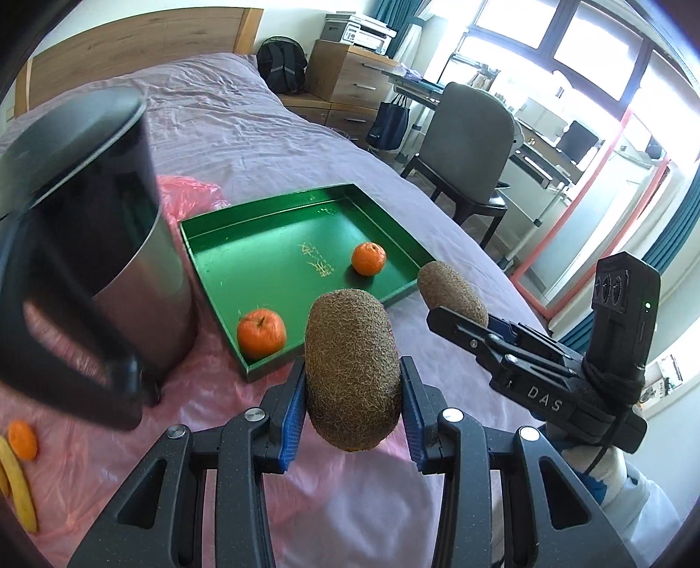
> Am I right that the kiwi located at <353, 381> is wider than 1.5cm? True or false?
True.
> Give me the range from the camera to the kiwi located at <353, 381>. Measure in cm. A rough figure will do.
About 9cm.
